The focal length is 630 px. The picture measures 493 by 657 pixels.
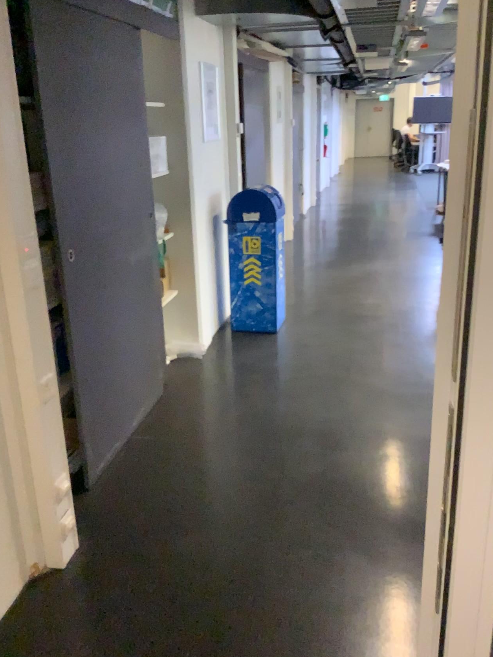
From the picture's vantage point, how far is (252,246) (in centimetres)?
459

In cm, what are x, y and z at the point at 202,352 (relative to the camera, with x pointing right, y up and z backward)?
(-31, -17, -447)

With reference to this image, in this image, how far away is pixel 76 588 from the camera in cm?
222

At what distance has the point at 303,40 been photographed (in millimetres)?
4787

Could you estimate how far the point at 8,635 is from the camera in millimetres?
2039

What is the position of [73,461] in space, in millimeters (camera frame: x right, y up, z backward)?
(-752, -576, -2747)

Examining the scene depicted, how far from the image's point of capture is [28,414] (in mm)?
2124

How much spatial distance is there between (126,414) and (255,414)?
28.4 inches

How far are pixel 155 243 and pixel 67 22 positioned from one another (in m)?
1.49

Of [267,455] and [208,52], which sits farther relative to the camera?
[208,52]

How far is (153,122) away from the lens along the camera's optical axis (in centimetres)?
379

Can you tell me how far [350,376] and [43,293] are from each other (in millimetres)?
2278

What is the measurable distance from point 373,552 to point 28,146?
187cm

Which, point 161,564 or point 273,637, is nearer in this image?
point 273,637

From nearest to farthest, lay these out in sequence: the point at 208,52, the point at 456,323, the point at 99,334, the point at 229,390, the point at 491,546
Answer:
the point at 456,323 < the point at 491,546 < the point at 99,334 < the point at 229,390 < the point at 208,52

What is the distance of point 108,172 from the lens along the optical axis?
289cm

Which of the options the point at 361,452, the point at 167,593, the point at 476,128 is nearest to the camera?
the point at 476,128

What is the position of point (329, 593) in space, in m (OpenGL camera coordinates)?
(0.28, -0.90, -2.17)

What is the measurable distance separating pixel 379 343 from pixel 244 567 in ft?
8.12

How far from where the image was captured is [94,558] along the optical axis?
236 cm

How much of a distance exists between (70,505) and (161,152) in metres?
2.35

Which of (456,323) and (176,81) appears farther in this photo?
(176,81)

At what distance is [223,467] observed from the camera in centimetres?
296
